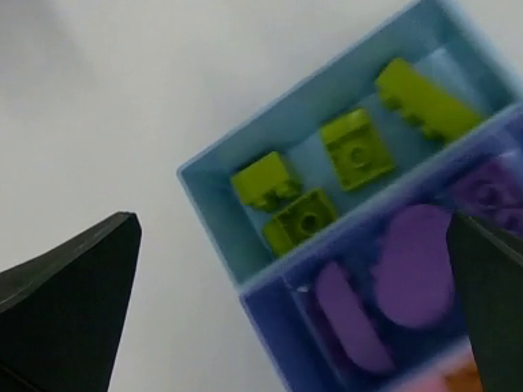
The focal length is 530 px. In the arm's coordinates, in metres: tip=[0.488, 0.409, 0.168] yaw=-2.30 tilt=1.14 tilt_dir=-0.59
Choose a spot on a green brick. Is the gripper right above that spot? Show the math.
Green brick: at (268, 181)
Where the gripper would land: (377, 255)
Error right in the picture ≈ -0.060 m
Error up in the picture ≈ 0.043 m
Picture right, in the arm's axes = (cos(yaw), sin(yaw)) = (cos(-2.30), sin(-2.30)) = (-0.666, -0.746)
Picture up, in the arm's axes = (-sin(yaw), cos(yaw)) = (0.746, -0.666)
Move = error right × picture right + error up × picture up = -0.060 × (-0.666, -0.746) + 0.043 × (0.746, -0.666) = (0.072, 0.016) m
Goal = tip + move = (0.488, 0.409) + (0.072, 0.016) = (0.560, 0.425) m
Distance to move = √(0.072² + 0.016²) = 0.074 m
Lined up (within 0.02 m)? 0.074 ≥ 0.02, so no
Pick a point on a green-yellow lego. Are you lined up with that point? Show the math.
Green-yellow lego: at (361, 157)
Where the gripper would land: (377, 255)
Error right in the picture ≈ -0.007 m
Error up in the picture ≈ 0.056 m
Picture right, in the arm's axes = (cos(yaw), sin(yaw)) = (cos(-2.30), sin(-2.30)) = (-0.666, -0.746)
Picture up, in the arm's axes = (-sin(yaw), cos(yaw)) = (0.746, -0.666)
Move = error right × picture right + error up × picture up = -0.007 × (-0.666, -0.746) + 0.056 × (0.746, -0.666) = (0.046, -0.032) m
Goal = tip + move = (0.488, 0.409) + (0.046, -0.032) = (0.534, 0.377) m
Distance to move = √(0.046² + (-0.032)²) = 0.056 m
Lined up (within 0.02 m)? 0.056 ≥ 0.02, so no
